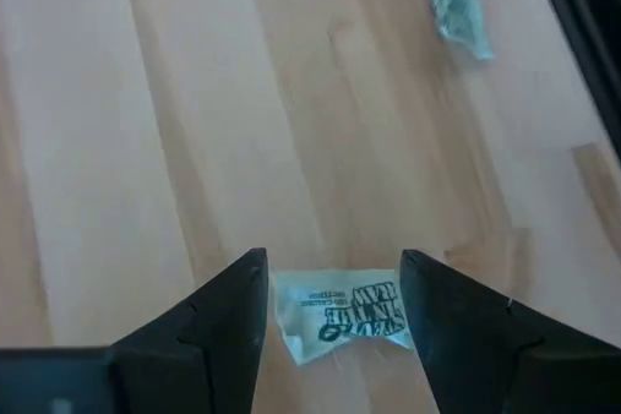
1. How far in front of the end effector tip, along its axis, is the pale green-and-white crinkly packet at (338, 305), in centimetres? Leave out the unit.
1.4
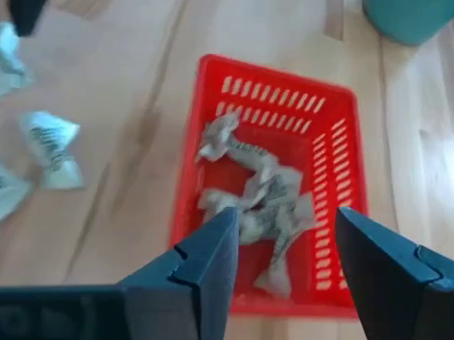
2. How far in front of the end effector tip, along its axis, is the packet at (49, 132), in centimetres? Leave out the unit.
9.3
